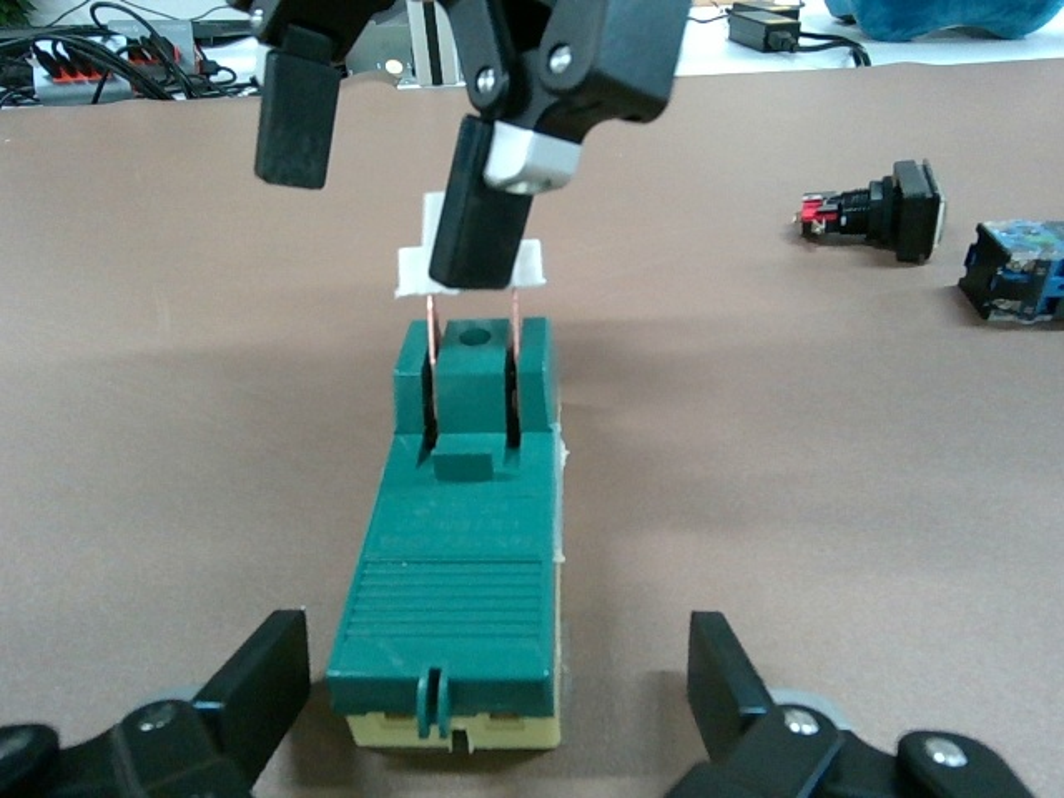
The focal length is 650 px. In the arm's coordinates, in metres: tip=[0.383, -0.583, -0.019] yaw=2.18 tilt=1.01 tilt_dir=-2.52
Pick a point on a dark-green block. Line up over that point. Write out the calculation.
Dark-green block: pixel (458, 566)
Going straight down, the gripper lands at: (496, 649)
Error right in the picture ~ -0.004 m
Error up in the picture ~ -0.006 m (as if seen from straight overhead; perspective puts the point's pixel above the landing spot)
Picture right, in the arm's axes = (cos(yaw), sin(yaw)) = (cos(2.18), sin(2.18)) = (-0.572, 0.820)
Picture up, in the arm's axes = (-sin(yaw), cos(yaw)) = (-0.820, -0.572)
Move = error right * picture right + error up * picture up = -0.004 * (-0.572, 0.820) + (-0.006) * (-0.820, -0.572) = (0.007, 0.000) m
New position = tip + move = (0.383, -0.583) + (0.007, 0.000) = (0.390, -0.583) m
Distance to move = sqrt(0.007**2 + 0.000**2) = 0.007 m
Lined up before moving (within 0.02 m)? 0.007 < 0.02, so yes
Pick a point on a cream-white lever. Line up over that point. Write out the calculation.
Cream-white lever: pixel (527, 266)
Going straight down, the gripper lands at: (496, 649)
Error right in the picture ~ 0.011 m
Error up in the picture ~ 0.069 m
Picture right, in the arm's axes = (cos(yaw), sin(yaw)) = (cos(2.18), sin(2.18)) = (-0.572, 0.820)
Picture up, in the arm's axes = (-sin(yaw), cos(yaw)) = (-0.820, -0.572)
Move = error right * picture right + error up * picture up = 0.011 * (-0.572, 0.820) + 0.069 * (-0.820, -0.572) = (-0.063, -0.030) m
New position = tip + move = (0.383, -0.583) + (-0.063, -0.030) = (0.320, -0.613) m
Distance to move = sqrt((-0.063)**2 + (-0.030)**2) = 0.070 m
Lined up before moving (within 0.02 m)? 0.070 >= 0.02, so no
